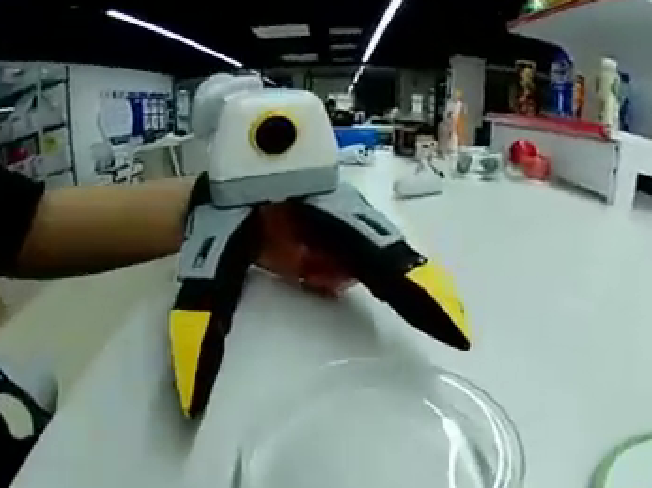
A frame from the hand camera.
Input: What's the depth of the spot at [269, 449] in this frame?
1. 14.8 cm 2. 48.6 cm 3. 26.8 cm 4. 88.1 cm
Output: 1
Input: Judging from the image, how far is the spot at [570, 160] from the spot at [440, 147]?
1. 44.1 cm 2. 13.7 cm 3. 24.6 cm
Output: 1
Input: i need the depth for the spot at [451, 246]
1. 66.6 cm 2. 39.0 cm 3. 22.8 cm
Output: 2
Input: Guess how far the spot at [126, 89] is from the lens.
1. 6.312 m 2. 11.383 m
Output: 1
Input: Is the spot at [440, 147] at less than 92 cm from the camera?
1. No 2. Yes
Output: 1
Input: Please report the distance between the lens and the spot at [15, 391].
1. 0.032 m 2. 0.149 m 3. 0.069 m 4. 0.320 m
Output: 4
